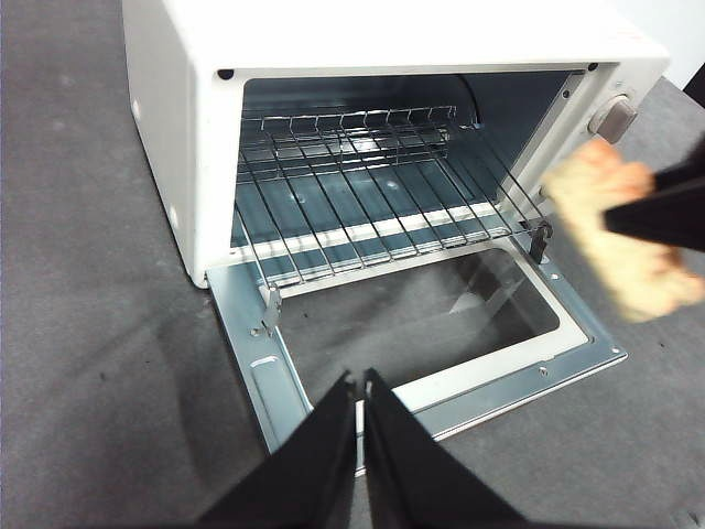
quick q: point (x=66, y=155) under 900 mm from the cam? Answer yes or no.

yes

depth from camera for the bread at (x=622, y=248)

~230 mm

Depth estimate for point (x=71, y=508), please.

~276 mm

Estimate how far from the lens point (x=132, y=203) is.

~423 mm

